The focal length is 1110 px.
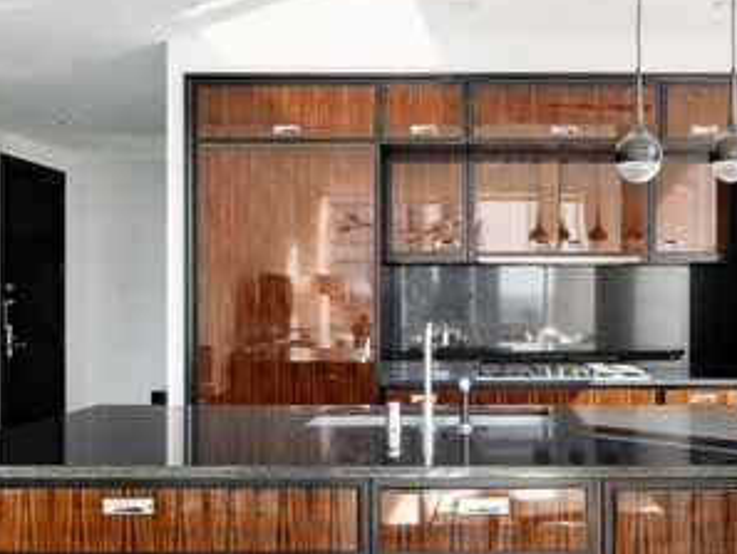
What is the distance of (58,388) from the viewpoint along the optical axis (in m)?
9.36

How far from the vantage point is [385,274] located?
584cm

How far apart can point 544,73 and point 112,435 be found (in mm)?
3176

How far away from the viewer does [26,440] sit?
2.99 m

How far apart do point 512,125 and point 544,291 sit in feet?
3.18

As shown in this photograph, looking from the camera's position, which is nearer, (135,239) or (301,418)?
(301,418)

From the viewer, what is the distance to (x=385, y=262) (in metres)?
5.66

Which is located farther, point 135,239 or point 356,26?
point 135,239

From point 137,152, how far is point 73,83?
2.77 metres

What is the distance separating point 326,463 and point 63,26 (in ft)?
11.3

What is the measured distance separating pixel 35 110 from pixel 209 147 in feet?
8.12

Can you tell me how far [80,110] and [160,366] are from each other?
279 cm

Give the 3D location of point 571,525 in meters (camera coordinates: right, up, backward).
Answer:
(0.46, -0.56, -2.46)

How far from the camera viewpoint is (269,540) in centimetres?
252

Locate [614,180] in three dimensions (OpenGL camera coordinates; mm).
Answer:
(1239, 488, -5543)

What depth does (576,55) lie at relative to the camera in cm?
540

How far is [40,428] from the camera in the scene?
3.27 metres

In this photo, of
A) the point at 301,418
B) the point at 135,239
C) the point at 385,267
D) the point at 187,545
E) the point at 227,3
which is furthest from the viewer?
the point at 135,239

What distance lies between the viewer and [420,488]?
8.19ft

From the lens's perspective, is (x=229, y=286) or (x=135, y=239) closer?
(x=229, y=286)

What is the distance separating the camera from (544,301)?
5.92 meters

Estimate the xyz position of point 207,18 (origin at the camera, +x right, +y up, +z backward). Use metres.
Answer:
(-0.70, 1.14, -5.13)

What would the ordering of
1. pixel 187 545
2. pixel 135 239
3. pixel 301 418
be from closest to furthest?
pixel 187 545 → pixel 301 418 → pixel 135 239
